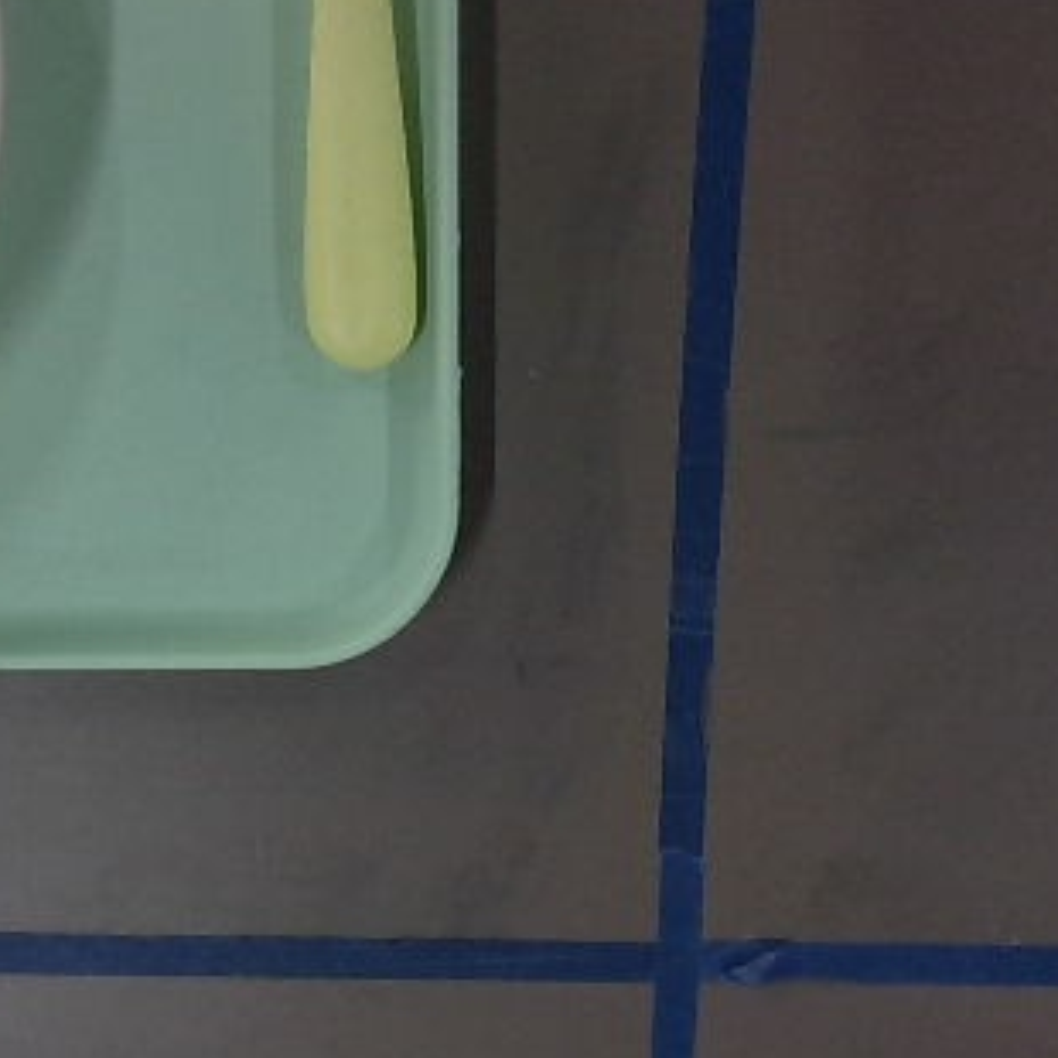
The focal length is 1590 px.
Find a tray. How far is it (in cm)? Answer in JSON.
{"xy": [127, 472], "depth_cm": 32.7}
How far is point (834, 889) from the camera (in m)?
0.352
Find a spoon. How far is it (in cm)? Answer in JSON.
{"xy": [360, 250], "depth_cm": 31.1}
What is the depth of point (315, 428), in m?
0.326
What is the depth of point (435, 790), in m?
0.344
